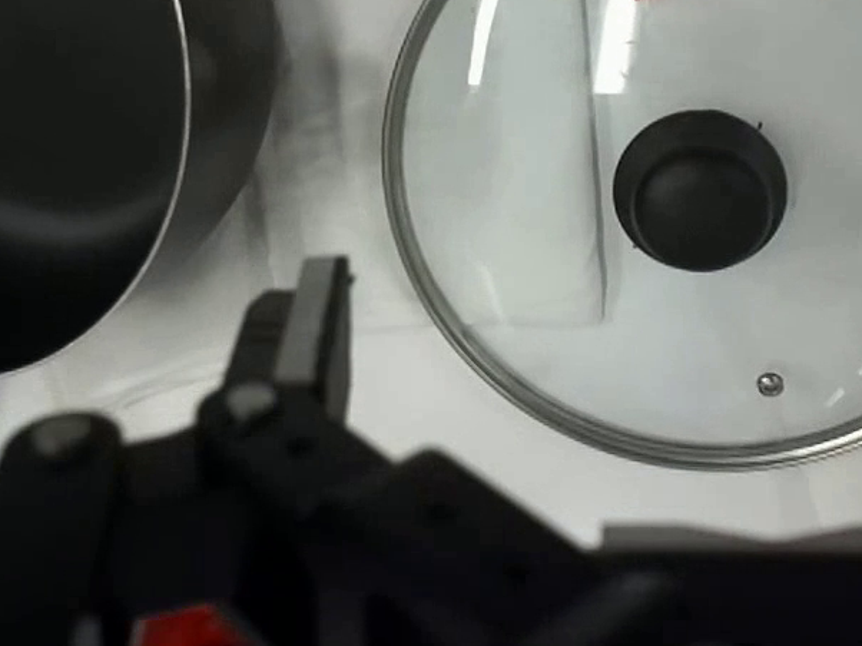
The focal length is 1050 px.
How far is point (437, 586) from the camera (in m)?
0.08
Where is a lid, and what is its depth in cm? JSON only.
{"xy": [729, 113], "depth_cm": 37.9}
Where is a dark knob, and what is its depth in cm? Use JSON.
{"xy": [698, 182], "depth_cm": 35.6}
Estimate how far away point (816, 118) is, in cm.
39.4
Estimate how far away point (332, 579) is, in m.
0.10
